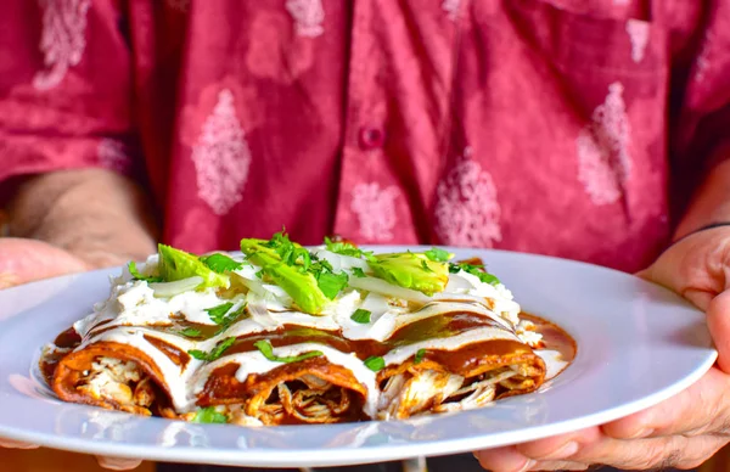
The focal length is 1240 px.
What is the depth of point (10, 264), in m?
0.61
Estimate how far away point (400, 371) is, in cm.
46.1
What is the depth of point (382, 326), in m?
0.49
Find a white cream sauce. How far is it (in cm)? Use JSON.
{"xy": [279, 313], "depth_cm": 49.5}
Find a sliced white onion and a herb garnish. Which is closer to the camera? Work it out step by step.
Sliced white onion: at (387, 288), depth ≈ 51.0 cm
Herb garnish: at (287, 359), depth ≈ 46.0 cm
Compare the depths: 46.0 < 51.0
Closer: herb garnish
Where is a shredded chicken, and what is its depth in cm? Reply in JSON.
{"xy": [443, 392], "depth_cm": 46.5}
